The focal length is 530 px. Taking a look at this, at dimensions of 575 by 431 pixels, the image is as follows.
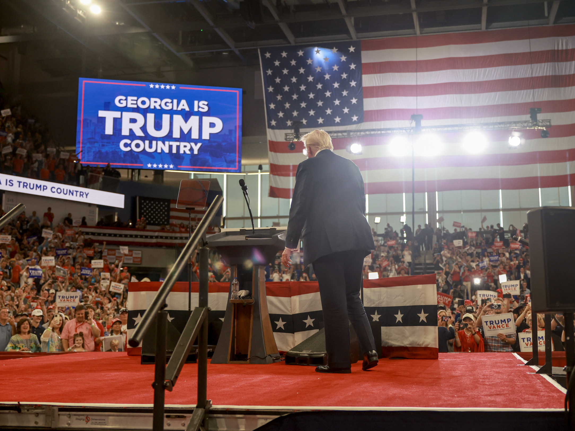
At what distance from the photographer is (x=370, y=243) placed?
10.3ft

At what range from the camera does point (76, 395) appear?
2516 millimetres

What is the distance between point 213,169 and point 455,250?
681 cm

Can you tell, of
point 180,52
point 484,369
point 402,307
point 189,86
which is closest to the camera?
point 484,369

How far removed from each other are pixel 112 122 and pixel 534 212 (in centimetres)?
1273

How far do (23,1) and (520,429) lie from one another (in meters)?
15.4

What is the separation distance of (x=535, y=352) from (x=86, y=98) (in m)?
12.6

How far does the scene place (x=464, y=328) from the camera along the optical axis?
23.1 feet

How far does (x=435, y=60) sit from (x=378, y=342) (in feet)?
32.0

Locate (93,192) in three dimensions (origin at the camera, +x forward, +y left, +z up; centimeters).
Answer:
(1659, 606, 72)

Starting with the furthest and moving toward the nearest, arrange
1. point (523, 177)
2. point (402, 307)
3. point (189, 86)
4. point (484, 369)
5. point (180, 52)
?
point (180, 52), point (189, 86), point (523, 177), point (402, 307), point (484, 369)

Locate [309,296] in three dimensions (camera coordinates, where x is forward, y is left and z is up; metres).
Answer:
(4.95, -0.20, -0.75)

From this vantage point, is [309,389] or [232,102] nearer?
[309,389]

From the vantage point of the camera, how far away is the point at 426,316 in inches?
176

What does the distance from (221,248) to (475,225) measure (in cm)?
1886

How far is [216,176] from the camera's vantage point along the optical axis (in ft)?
76.7

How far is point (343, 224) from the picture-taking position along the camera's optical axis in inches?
121

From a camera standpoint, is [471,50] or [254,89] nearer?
[471,50]

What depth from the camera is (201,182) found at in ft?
14.5

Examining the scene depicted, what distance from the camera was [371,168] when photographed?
492 inches

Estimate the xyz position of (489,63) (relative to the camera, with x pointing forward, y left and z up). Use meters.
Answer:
(12.13, -4.61, 3.47)

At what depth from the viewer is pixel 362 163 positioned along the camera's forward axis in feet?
41.0

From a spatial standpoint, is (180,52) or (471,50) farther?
(180,52)
